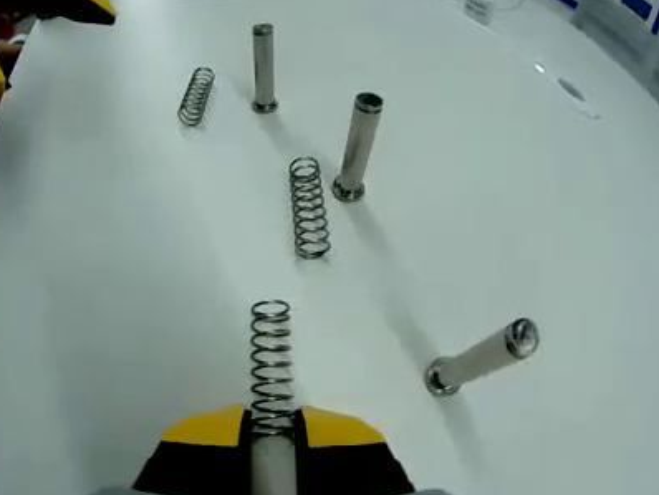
> In terms of distance to the camera, which is greater: pixel x=495, y=298 or pixel x=315, y=10?
Pixel x=315, y=10
> Can you tell me which is farther away, pixel x=411, y=25 or pixel x=340, y=384?
Pixel x=411, y=25
> How far away from the viewer does pixel x=426, y=126 sit?
Approximately 8.7 inches
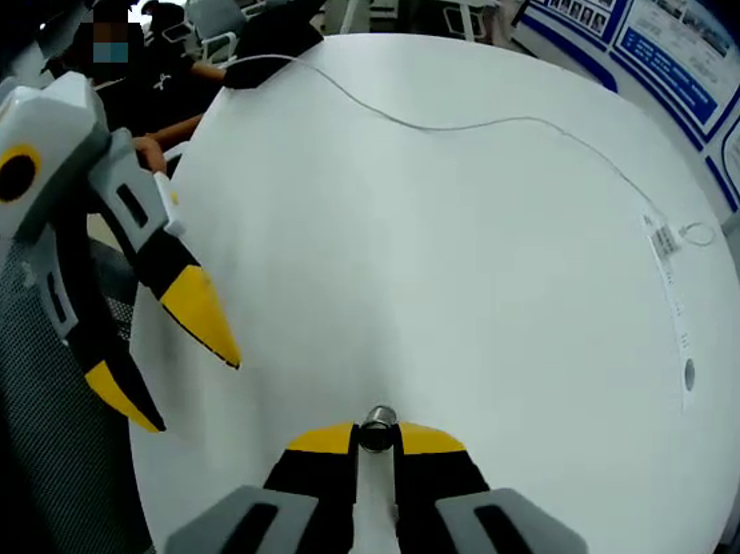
> In terms of distance to the camera, which is greater: pixel x=248, y=336 or the spring seen at x=378, y=429?
Pixel x=248, y=336
> Can you tell me which is farther away, pixel x=380, y=160 or pixel x=244, y=364?
Pixel x=380, y=160
> How far away from the viewer does pixel x=279, y=176 sit?
Approximately 9.5 inches
